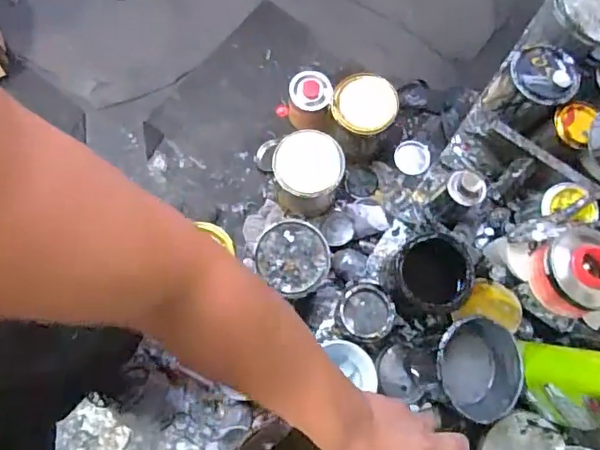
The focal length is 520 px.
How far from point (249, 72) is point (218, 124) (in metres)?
0.22

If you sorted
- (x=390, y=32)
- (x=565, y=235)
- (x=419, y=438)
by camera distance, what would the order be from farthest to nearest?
(x=390, y=32) → (x=565, y=235) → (x=419, y=438)

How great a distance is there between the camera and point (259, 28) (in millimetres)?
1583

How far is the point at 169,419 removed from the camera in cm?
126.9

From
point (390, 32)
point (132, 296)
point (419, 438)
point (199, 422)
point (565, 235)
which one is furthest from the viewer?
point (390, 32)

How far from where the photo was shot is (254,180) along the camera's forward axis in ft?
4.63

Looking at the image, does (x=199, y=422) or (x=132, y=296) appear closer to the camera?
(x=132, y=296)

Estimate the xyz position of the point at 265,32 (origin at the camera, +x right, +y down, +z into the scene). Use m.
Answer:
(-0.107, -0.612, 1.573)

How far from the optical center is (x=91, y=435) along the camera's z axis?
4.148 ft

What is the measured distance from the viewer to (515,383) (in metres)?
0.68

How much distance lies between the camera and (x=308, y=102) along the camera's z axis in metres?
1.28

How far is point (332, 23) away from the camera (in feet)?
5.17

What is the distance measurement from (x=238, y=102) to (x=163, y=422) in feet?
2.82

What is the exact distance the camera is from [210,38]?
159.4 centimetres

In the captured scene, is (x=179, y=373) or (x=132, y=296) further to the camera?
(x=179, y=373)

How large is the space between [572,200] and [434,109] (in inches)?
34.21

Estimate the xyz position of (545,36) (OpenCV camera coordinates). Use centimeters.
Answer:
(39.0, -30.2, 78.6)

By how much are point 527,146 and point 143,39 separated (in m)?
1.28

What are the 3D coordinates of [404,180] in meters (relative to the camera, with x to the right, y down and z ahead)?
(0.301, -0.134, 1.481)

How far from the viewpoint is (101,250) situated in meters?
0.27

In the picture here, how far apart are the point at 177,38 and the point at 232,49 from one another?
0.608 feet

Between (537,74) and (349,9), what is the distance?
3.262ft
